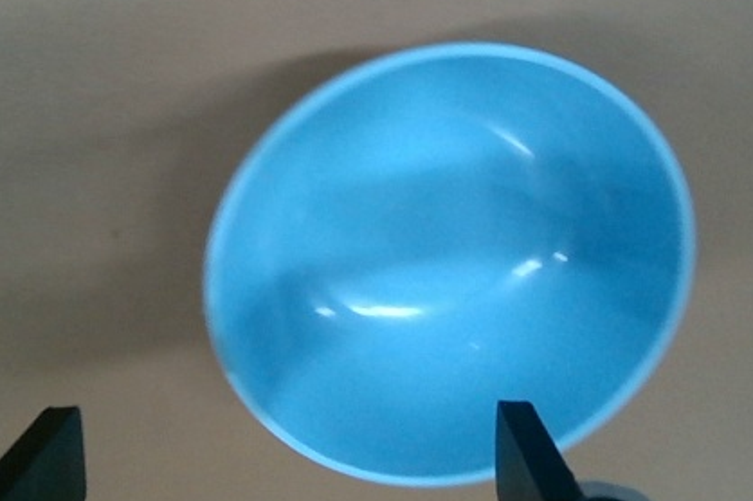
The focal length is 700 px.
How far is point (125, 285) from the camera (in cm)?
24.0
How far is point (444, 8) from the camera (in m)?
0.221
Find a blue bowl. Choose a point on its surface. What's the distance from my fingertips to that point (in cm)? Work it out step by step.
Where the fingertips would meet: at (293, 417), depth ≈ 16.4 cm
Blue bowl: at (458, 231), depth ≈ 23.4 cm
Forward = object depth − fingertip depth = 23.4 − 16.4 = 7.0 cm
Right of the fingertips ≈ 5.1 cm
Down from the fingertips ≈ -3.6 cm
Straight-line distance = √(forward² + right² + down²) = √(7.0² + 5.1² + (-3.6)²) = 9.4 cm
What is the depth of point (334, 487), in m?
0.277
